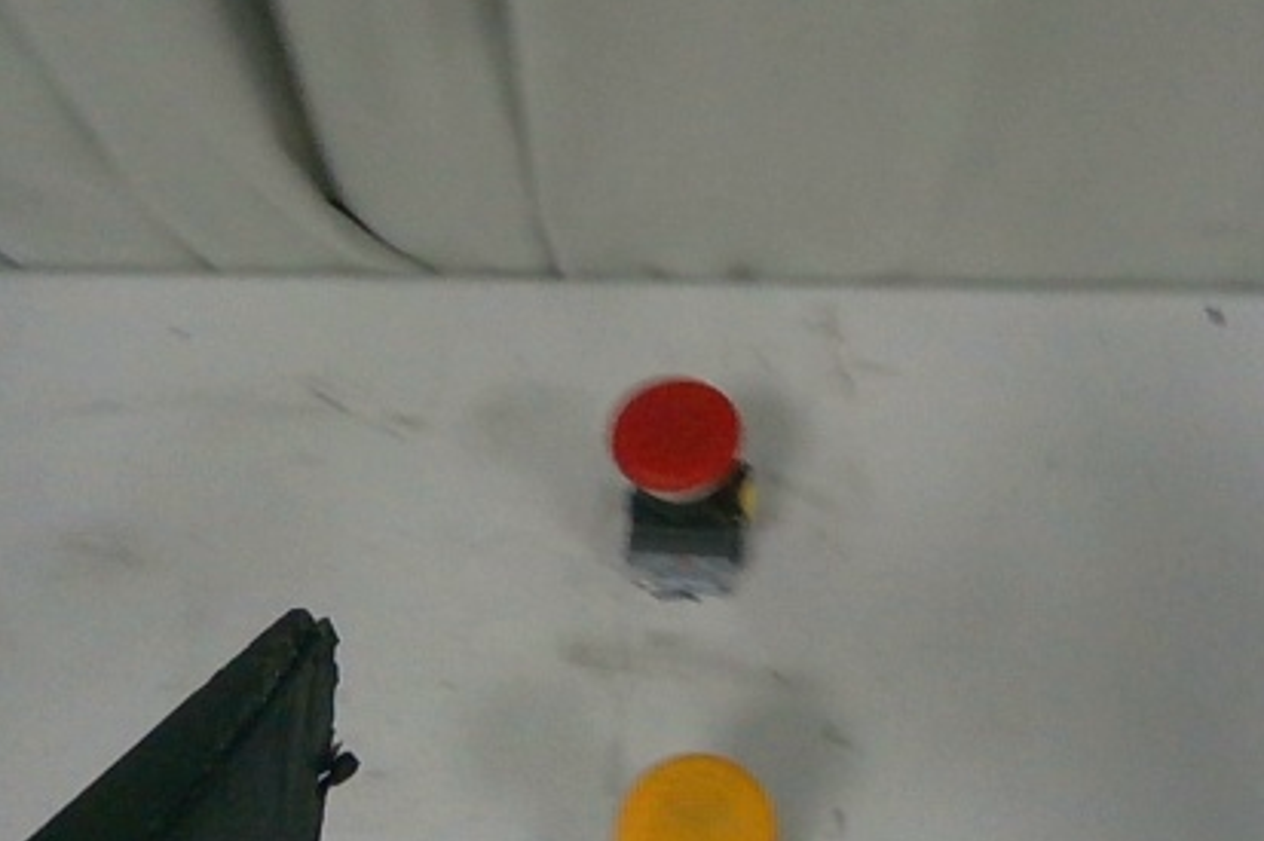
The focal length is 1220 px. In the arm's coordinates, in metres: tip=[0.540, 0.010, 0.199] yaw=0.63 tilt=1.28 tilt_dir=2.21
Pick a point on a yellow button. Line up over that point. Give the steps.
Yellow button: pixel (696, 818)
Going straight down, the gripper lands: below the picture
Gap right in the picture ≈ -0.013 m
Gap up in the picture ≈ 0.058 m
Picture right, in the arm's axes = (cos(yaw), sin(yaw)) = (cos(0.63), sin(0.63)) = (0.808, 0.589)
Picture up, in the arm's axes = (-sin(yaw), cos(yaw)) = (-0.589, 0.808)
Move = gap right · picture right + gap up · picture up = -0.013 · (0.808, 0.589) + 0.058 · (-0.589, 0.808) = (-0.045, 0.039) m
New position = tip + move = (0.540, 0.010) + (-0.045, 0.039) = (0.495, 0.049) m
Length of the move = √((-0.045)² + 0.039²) = 0.060 m
Lined up before the move (within 0.02 m)? 0.060 ≥ 0.02, so no
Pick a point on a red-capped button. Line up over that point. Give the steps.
Red-capped button: pixel (674, 432)
Going straight down, the gripper lands: below the picture
Gap right in the picture ≈ -0.019 m
Gap up in the picture ≈ 0.166 m
Picture right, in the arm's axes = (cos(yaw), sin(yaw)) = (cos(0.63), sin(0.63)) = (0.808, 0.589)
Picture up, in the arm's axes = (-sin(yaw), cos(yaw)) = (-0.589, 0.808)
Move = gap right · picture right + gap up · picture up = -0.019 · (0.808, 0.589) + 0.166 · (-0.589, 0.808) = (-0.113, 0.123) m
New position = tip + move = (0.540, 0.010) + (-0.113, 0.123) = (0.427, 0.133) m
Length of the move = √((-0.113)² + 0.123²) = 0.167 m
Lined up before the move (within 0.02 m)? 0.167 ≥ 0.02, so no
